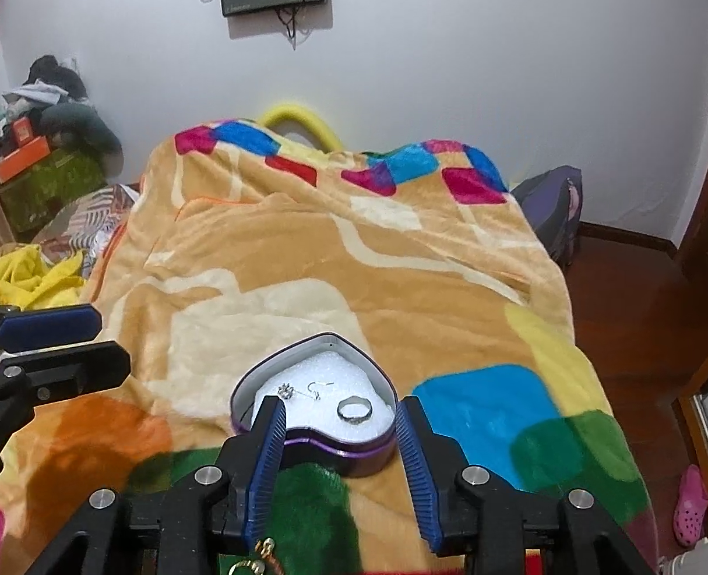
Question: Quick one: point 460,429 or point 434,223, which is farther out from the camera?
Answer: point 434,223

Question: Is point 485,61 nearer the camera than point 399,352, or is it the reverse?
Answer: point 399,352

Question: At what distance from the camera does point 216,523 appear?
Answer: 6.0 cm

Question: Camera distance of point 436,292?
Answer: 32.3 cm

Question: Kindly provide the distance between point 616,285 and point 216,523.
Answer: 168.8 cm

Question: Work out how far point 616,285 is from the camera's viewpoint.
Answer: 126.9 cm

